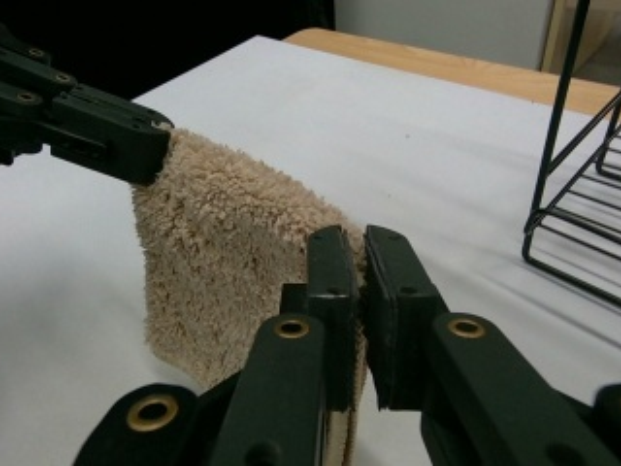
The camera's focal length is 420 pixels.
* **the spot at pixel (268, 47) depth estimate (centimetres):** 58.5
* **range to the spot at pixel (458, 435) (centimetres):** 6.5
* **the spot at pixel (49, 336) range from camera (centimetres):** 28.0
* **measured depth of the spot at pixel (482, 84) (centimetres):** 45.0
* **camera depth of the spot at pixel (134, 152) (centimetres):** 15.8
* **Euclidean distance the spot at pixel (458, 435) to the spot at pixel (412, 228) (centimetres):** 23.6
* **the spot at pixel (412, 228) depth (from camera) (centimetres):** 29.3
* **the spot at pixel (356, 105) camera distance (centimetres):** 42.7
